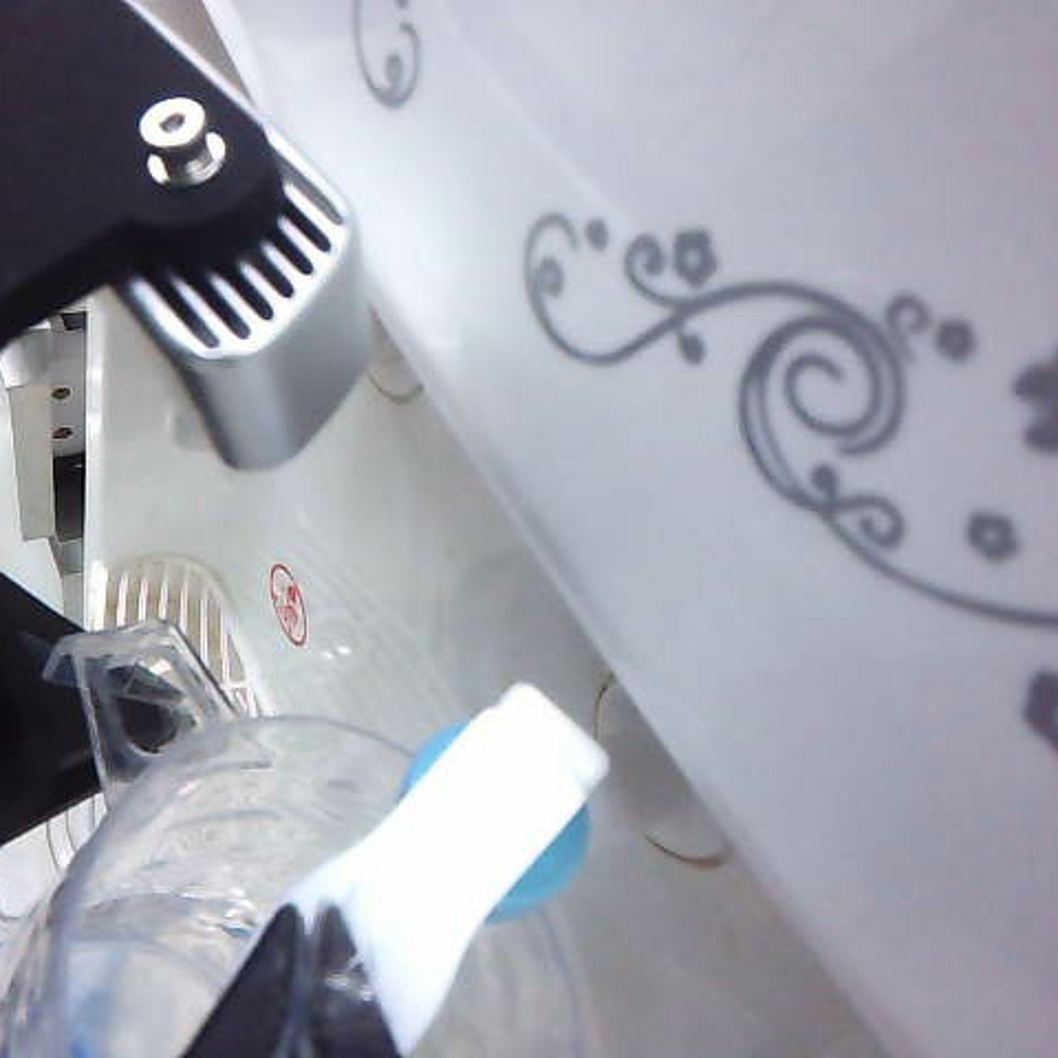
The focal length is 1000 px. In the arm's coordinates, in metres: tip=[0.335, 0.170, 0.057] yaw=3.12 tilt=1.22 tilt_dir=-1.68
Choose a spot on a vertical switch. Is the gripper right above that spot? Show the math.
Vertical switch: at (448, 847)
Going straight down, the gripper lands at: (300, 915)
Error right in the picture ~ 0.015 m
Error up in the picture ~ 0.007 m
Picture right, in the arm's axes = (cos(yaw), sin(yaw)) = (cos(3.12), sin(3.12)) = (-1.000, 0.022)
Picture up, in the arm's axes = (-sin(yaw), cos(yaw)) = (-0.022, -1.000)
Move = error right * picture right + error up * picture up = 0.015 * (-1.000, 0.022) + 0.007 * (-0.022, -1.000) = (-0.015, -0.007) m
Goal = tip + move = (0.335, 0.170) + (-0.015, -0.007) = (0.320, 0.163) m
Length of the move = sqrt((-0.015)**2 + (-0.007)**2) = 0.017 m
Lined up (within 0.02 m)? 0.017 < 0.02, so yes
